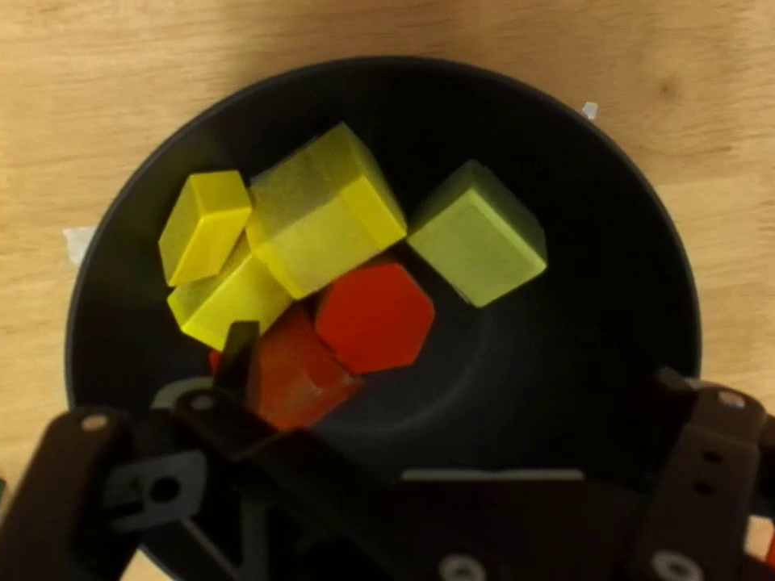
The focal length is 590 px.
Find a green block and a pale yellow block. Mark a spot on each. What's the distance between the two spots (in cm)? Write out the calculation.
Green block: pixel (479, 239), depth ≈ 17.5 cm
Pale yellow block: pixel (210, 212), depth ≈ 15.9 cm
Difference in the image plane ≈ 7.7 cm
Depth difference = 17.5 − 15.9 = 1.6 cm
Total distance = √(difference in the image plane² + depth difference²) = √(7.7² + 1.6²) = 7.9 cm
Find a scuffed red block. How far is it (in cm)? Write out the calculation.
Position in the image: (375, 313)
Opposite edges: (337, 354), (416, 283)
Apparent span = √((416 − 337)² + (354 − 283)²) = 106 px
True span ≈ 3.3 cm
Distance from the camera = focal length × true span ÷ apparent span = 590 × 3.3 ÷ 106 = 18.4 cm
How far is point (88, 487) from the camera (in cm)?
9.0
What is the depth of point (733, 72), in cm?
20.2
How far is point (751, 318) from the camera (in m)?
0.225
